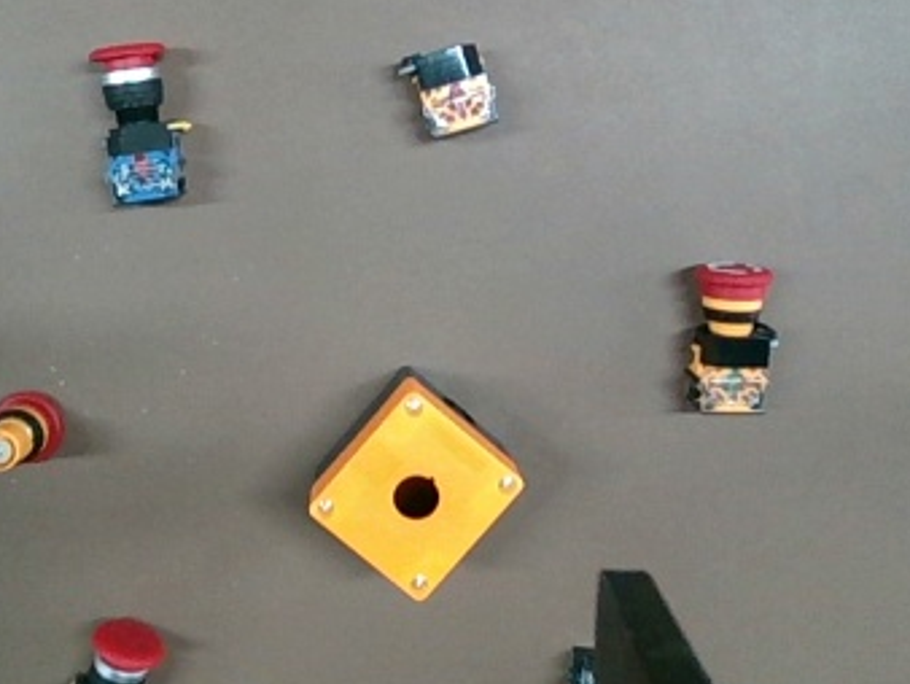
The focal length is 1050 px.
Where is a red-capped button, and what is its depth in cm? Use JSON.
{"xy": [127, 642], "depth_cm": 54.2}
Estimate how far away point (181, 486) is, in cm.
55.0
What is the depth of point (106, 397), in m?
0.55
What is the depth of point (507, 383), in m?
0.55
